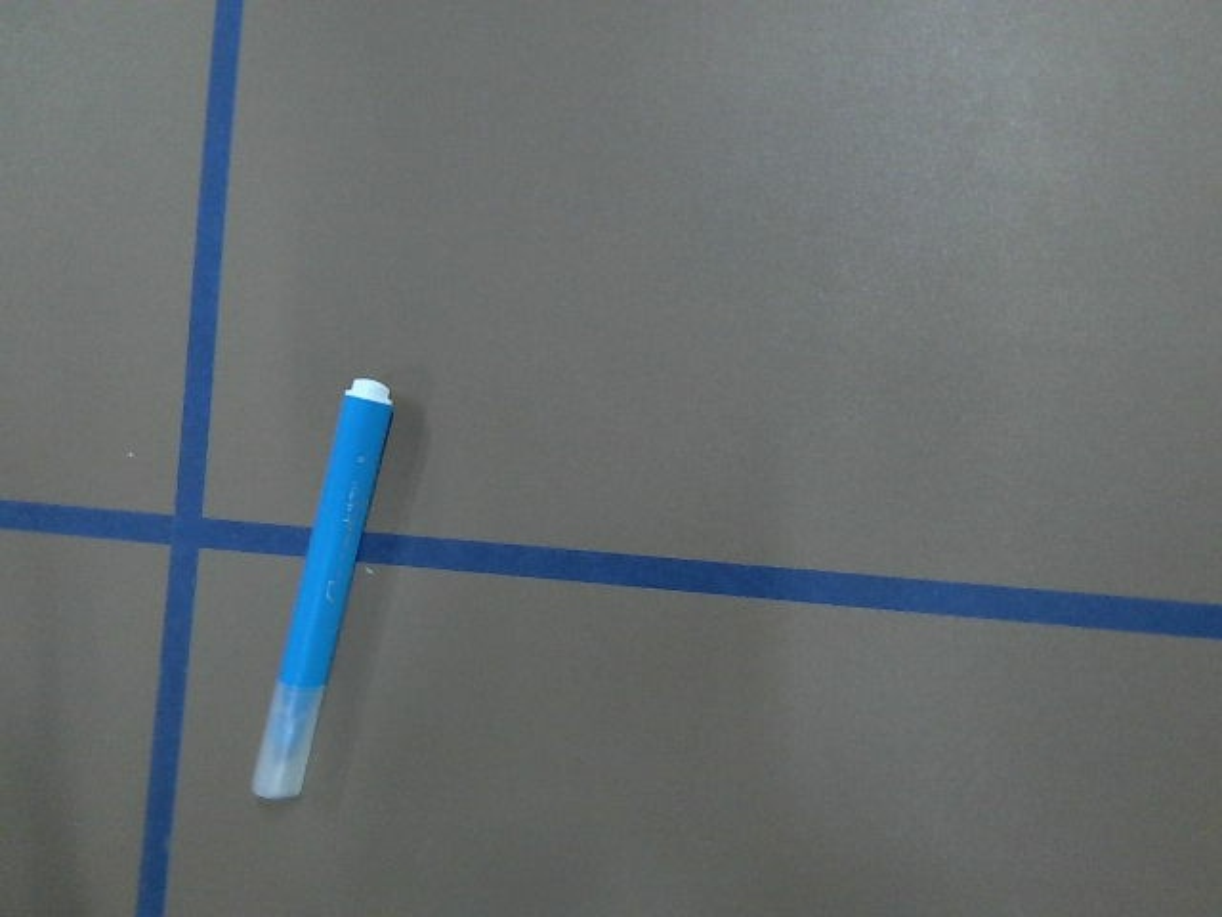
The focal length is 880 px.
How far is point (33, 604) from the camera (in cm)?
30.0
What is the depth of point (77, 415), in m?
0.301
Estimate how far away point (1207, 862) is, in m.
0.250
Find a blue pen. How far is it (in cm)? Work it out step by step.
Location: (367, 409)
Edge pixels: (274, 798), (373, 381)
Span in the image = √((373 − 274)² + (798 − 381)²) = 429 px
Real span ≈ 13.4 cm
Distance = focal length × real span ÷ span in the image = 880 × 13.4 ÷ 429 = 27.5 cm
